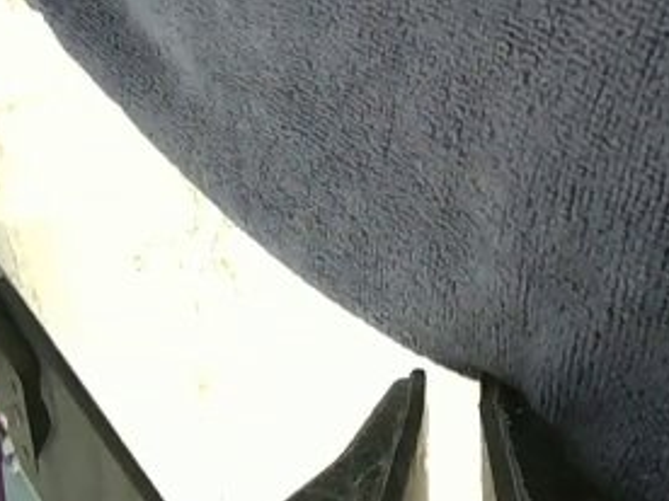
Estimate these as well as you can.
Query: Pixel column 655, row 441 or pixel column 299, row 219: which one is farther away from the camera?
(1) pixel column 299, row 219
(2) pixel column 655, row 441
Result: (1) pixel column 299, row 219
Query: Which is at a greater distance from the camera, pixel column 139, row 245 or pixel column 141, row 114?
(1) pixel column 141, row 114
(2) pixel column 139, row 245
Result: (2) pixel column 139, row 245
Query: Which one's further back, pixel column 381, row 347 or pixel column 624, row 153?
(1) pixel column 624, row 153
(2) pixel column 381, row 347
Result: (2) pixel column 381, row 347
